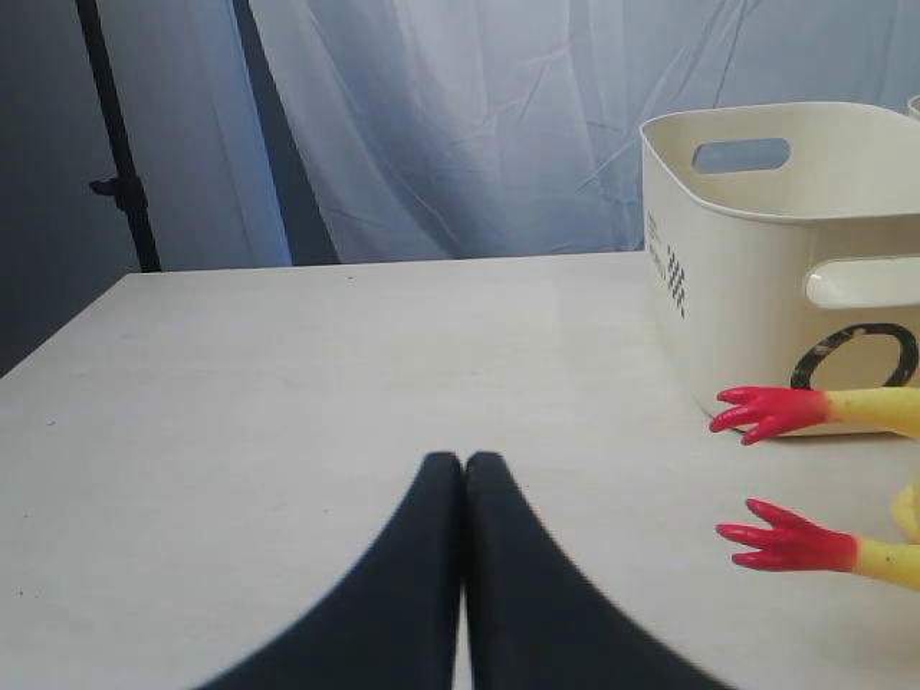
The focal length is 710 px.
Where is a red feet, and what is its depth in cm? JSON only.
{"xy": [797, 545], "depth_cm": 25.0}
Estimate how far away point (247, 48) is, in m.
0.917
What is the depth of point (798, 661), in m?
0.299
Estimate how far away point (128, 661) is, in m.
0.327
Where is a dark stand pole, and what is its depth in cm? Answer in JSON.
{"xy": [125, 187], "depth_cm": 78.5}
